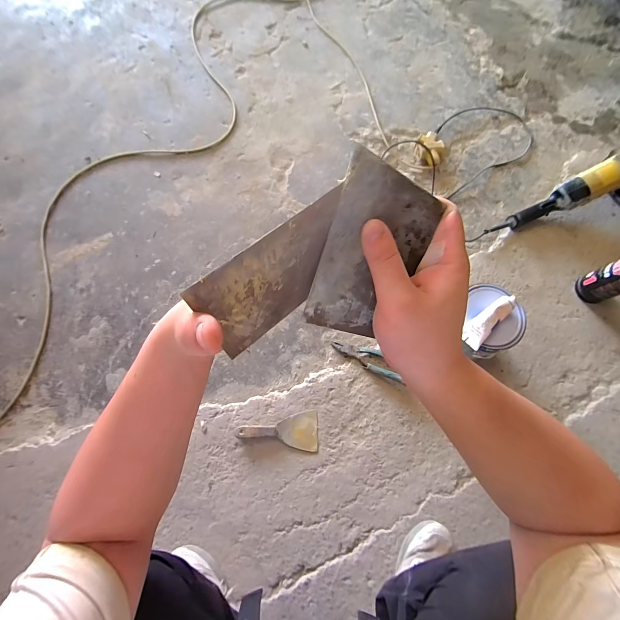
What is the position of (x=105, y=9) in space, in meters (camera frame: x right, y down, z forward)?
(-0.840, -1.239, 1.260)

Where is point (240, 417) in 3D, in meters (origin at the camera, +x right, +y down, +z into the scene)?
(-0.177, 0.273, 0.779)

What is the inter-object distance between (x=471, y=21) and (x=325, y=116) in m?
0.745

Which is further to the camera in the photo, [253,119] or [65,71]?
[65,71]

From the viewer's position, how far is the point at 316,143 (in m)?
1.046

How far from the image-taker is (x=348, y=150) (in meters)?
1.023

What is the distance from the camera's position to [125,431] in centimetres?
25.9

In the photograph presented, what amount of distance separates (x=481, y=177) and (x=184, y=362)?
109.0 cm

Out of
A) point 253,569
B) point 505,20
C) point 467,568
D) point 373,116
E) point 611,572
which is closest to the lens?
point 611,572

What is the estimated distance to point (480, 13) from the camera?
119.8cm

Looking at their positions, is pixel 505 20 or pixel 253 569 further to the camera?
pixel 505 20

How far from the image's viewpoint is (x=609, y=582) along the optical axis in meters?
0.220

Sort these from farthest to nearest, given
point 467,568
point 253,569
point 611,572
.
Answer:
point 253,569 → point 467,568 → point 611,572

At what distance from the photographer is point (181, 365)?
25.8 cm

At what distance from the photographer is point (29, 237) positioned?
966 millimetres

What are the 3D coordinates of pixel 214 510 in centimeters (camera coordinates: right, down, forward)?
(-22.4, 46.9, 71.7)

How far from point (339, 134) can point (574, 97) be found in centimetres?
83.4

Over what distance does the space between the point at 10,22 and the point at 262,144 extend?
1237 mm

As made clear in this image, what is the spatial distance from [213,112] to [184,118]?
0.106 meters

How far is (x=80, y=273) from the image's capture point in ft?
3.027

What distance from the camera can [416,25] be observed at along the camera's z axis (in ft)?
3.917

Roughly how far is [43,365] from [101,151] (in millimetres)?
732
